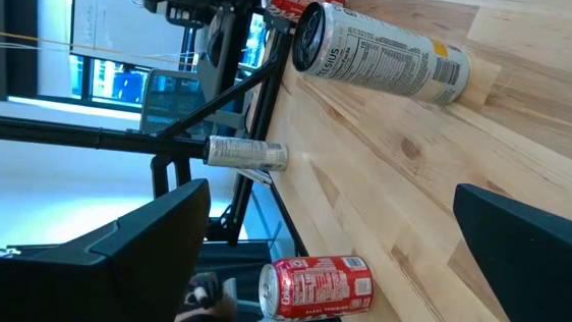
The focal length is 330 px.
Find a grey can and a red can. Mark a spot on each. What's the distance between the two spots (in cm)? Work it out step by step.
Grey can: at (228, 152), depth ≈ 63.0 cm
Red can: at (315, 287), depth ≈ 34.8 cm
Gap across the image ≈ 20.7 cm
Depth gap = 63.0 − 34.8 = 28.2 cm
Total distance = √(gap across the image² + depth gap²) = √(20.7² + 28.2²) = 35.0 cm
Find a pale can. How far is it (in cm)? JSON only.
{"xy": [355, 50], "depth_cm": 25.0}
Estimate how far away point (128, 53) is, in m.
2.74
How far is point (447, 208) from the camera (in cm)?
30.9
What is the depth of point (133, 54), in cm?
275.7
